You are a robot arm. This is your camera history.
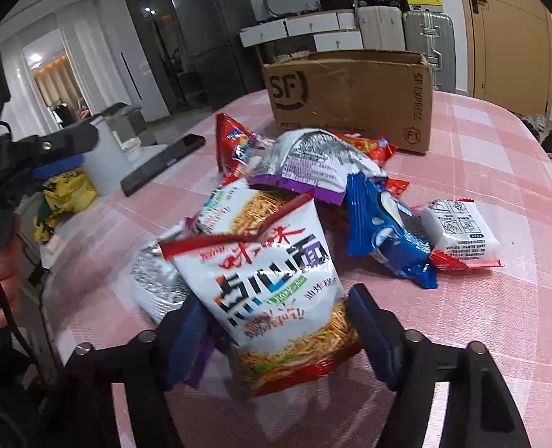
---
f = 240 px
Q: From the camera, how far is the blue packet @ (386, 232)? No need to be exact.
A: ~5in
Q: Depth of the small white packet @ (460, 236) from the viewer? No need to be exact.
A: ~5in
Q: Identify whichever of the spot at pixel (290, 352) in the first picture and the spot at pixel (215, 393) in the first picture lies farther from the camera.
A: the spot at pixel (215, 393) in the first picture
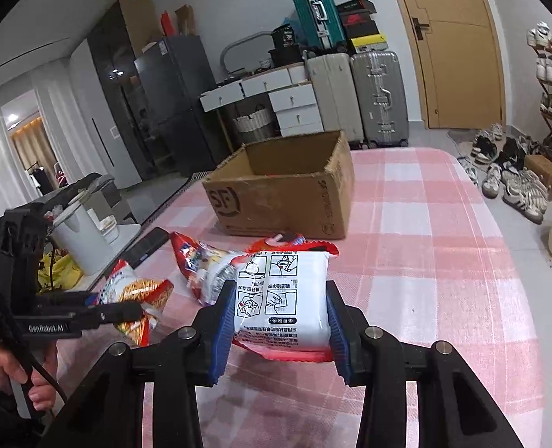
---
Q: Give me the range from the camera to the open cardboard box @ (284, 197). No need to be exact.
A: ~14in
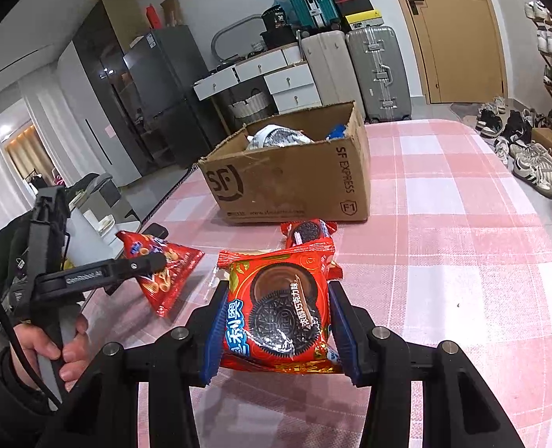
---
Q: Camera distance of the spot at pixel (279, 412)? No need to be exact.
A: ~6in
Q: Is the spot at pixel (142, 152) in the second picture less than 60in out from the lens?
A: no
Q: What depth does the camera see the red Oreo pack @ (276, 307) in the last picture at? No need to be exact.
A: ~4in
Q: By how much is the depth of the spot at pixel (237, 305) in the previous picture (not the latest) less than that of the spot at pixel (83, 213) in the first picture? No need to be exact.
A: 21in
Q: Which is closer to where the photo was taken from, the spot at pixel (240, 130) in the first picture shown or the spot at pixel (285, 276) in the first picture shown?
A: the spot at pixel (285, 276) in the first picture shown
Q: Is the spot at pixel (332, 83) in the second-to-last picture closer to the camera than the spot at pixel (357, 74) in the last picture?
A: no
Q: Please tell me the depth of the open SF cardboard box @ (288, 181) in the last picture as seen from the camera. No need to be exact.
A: ~12in
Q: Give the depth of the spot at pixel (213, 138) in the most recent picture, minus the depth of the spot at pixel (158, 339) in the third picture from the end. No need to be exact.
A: 101in
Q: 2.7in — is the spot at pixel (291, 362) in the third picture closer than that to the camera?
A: no
